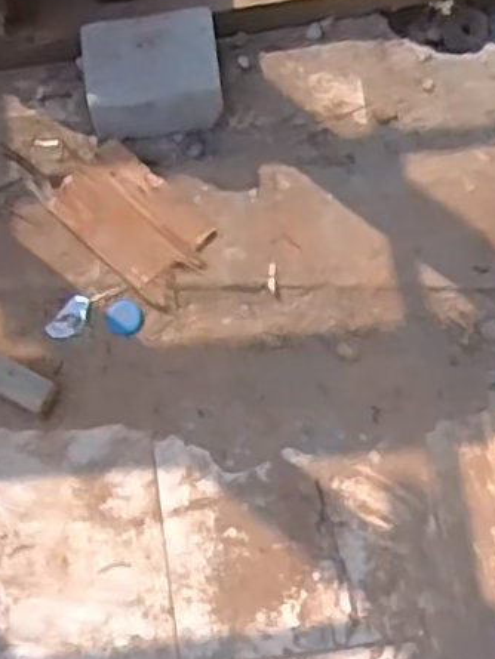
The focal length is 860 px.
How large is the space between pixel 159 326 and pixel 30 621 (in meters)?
0.476

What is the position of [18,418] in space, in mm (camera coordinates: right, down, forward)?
(-342, 134, 1269)

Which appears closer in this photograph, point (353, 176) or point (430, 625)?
point (430, 625)

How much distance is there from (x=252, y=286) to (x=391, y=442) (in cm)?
31.1

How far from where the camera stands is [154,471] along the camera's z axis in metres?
1.249

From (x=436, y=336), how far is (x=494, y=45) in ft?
1.552

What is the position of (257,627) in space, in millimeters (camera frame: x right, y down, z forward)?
(14, 422, 1165)

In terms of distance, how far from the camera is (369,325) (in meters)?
1.308

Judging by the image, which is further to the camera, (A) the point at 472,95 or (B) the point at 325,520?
(A) the point at 472,95

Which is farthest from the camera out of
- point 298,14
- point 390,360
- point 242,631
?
point 298,14

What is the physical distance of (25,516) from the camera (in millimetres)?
1210

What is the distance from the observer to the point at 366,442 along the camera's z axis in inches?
49.78

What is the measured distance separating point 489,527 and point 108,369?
1.990 ft

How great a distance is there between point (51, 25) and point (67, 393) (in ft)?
1.801

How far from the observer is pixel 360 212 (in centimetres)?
133.7

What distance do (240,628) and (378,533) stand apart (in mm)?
242

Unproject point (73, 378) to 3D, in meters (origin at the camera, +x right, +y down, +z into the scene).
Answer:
(-0.263, 0.076, 1.296)

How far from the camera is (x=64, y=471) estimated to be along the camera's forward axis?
1.243m

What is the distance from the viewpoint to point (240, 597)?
1182 millimetres

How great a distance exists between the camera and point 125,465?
1253 millimetres

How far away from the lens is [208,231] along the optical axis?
1.335 m

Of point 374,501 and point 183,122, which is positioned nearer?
point 374,501

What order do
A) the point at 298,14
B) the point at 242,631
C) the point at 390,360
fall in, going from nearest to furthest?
the point at 242,631, the point at 390,360, the point at 298,14
